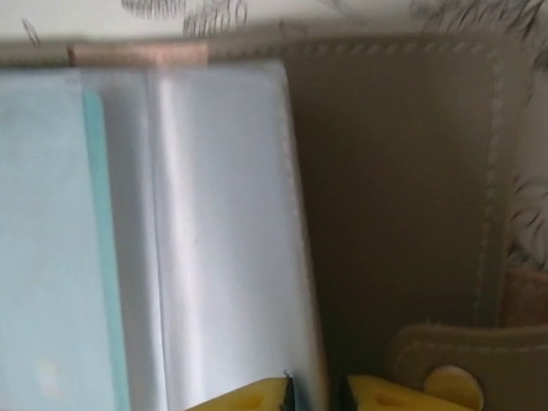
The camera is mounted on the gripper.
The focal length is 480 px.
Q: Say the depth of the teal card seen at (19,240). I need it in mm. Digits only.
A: 126
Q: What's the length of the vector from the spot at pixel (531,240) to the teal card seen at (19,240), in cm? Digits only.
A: 11.8
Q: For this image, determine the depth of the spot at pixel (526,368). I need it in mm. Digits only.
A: 67
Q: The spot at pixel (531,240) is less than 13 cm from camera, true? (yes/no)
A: Yes.
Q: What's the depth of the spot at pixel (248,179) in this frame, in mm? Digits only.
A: 85
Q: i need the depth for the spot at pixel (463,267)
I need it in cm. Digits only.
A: 7.9
